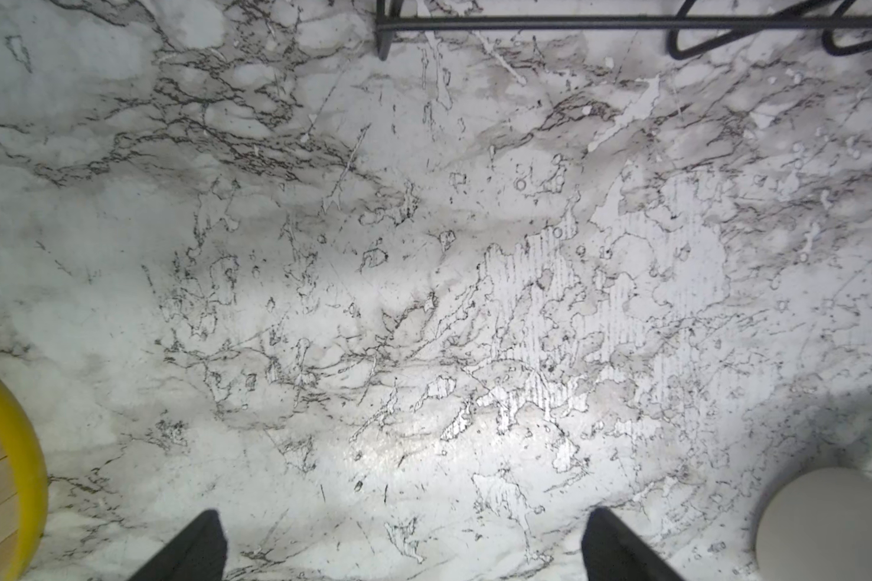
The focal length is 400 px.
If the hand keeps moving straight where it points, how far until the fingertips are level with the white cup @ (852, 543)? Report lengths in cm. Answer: 6.0 centimeters more.
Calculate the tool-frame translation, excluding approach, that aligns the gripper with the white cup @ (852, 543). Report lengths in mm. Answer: Move 223 millimeters right and 95 millimeters down.
